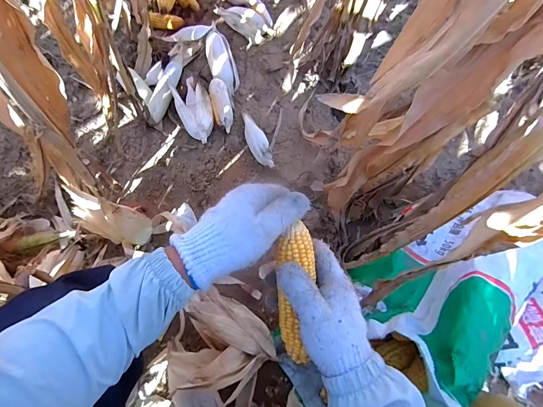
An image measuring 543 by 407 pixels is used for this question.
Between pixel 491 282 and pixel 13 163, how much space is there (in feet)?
3.768

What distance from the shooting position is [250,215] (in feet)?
1.028

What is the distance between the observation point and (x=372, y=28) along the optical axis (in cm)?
91.8

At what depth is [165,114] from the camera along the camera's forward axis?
3.201 ft

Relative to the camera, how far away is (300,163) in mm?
1007

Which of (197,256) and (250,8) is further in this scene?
(250,8)

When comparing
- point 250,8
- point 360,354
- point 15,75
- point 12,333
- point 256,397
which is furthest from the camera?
point 250,8

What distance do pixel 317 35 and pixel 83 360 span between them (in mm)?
965

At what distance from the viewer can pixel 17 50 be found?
437mm

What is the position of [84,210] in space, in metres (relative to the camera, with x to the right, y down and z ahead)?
(-0.425, 0.016, 0.697)

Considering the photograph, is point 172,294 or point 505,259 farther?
point 505,259

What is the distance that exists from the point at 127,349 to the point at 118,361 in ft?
0.040

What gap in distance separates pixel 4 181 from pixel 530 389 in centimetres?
145.5

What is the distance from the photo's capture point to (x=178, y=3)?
1213mm

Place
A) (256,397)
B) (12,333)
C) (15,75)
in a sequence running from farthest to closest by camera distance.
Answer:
(256,397) → (15,75) → (12,333)

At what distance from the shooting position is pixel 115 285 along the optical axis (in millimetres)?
272

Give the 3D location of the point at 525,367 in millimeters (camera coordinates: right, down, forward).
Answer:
(582, 377, 803)

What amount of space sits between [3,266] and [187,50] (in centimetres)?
78.2

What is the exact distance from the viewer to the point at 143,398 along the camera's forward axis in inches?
26.70

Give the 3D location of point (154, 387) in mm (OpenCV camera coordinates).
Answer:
(-252, 392, 684)

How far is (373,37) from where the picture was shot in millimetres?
935

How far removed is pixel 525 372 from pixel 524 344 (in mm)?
203
